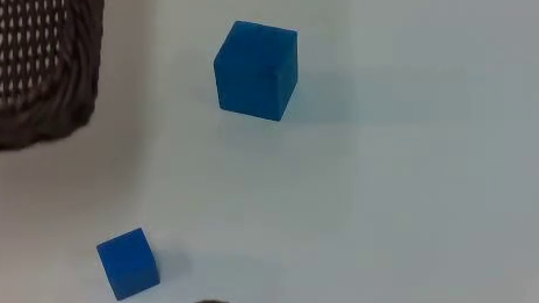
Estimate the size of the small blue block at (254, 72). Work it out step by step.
Physical size ≈ 6.6 cm
Opposite edges: (247, 114), (264, 26)
Apparent size = √((264 - 247)² + (114 - 26)²) = 90 px
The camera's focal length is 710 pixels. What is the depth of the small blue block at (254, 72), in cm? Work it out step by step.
Depth = focal length · physical size / apparent size = 710 · 6.6 / 90 = 52.1 cm
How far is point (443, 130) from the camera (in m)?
0.516
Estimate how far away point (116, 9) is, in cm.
63.0
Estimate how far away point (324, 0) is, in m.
0.624
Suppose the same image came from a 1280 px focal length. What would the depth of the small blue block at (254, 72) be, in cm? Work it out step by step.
Depth = focal length · physical size / apparent size = 1280 · 6.6 / 90 = 93.9 cm
